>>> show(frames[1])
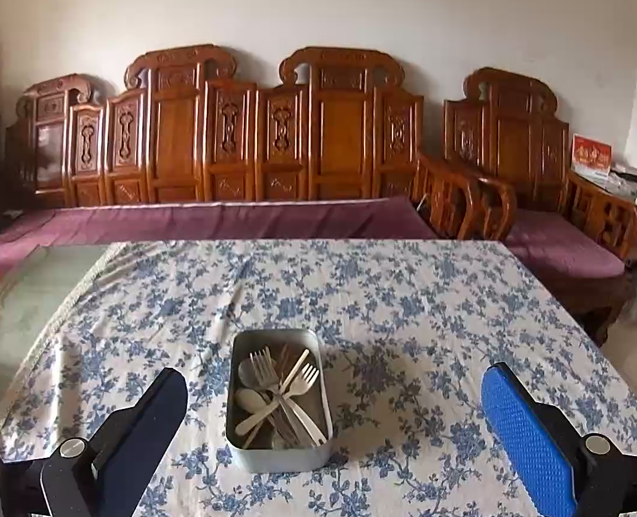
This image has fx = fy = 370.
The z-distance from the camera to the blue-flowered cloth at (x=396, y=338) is 597 millimetres.
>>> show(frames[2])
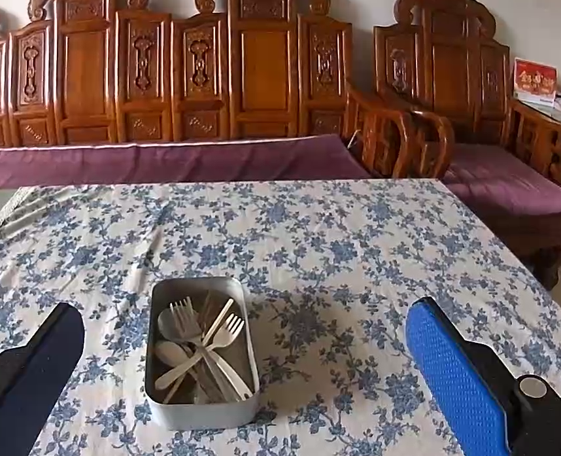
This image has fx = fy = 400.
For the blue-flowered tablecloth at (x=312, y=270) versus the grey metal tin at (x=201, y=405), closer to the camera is the grey metal tin.
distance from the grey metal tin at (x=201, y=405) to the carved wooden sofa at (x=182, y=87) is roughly 1290 millimetres
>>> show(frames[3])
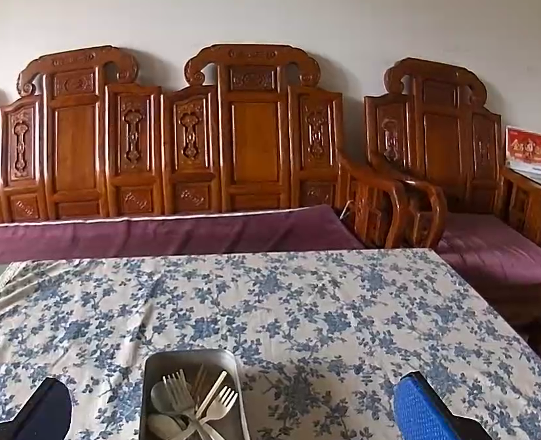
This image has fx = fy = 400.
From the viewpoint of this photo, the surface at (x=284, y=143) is 1534 millimetres away.
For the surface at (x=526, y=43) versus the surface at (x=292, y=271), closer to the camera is the surface at (x=292, y=271).
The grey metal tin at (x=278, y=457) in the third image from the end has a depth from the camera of 357 millimetres.
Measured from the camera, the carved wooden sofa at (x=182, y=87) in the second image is 1411 millimetres away.
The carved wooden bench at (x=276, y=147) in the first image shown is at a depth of 1453 millimetres.
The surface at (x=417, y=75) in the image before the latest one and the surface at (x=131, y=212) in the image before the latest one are 1289 millimetres apart.
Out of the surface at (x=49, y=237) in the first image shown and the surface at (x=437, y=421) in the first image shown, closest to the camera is the surface at (x=437, y=421) in the first image shown.
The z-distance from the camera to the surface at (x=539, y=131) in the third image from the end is 1448 millimetres.
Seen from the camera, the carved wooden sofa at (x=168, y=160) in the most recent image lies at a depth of 1484 millimetres.
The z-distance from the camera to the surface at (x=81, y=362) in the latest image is 543 millimetres.
